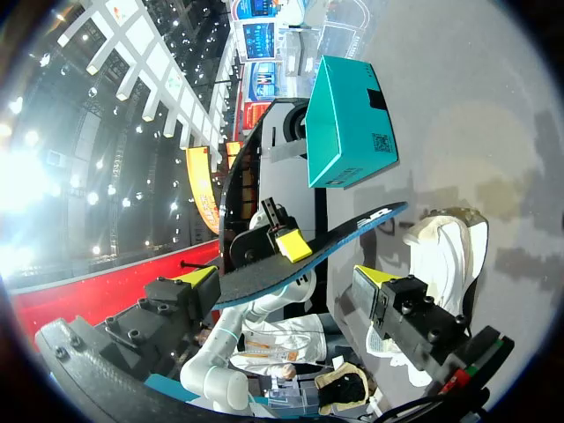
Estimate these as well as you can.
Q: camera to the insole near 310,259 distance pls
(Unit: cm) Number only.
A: 15
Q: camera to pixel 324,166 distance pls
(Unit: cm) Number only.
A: 71
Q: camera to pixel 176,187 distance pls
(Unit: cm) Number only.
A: 605
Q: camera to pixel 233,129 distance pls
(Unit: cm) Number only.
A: 679
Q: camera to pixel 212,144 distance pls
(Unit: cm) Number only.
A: 670
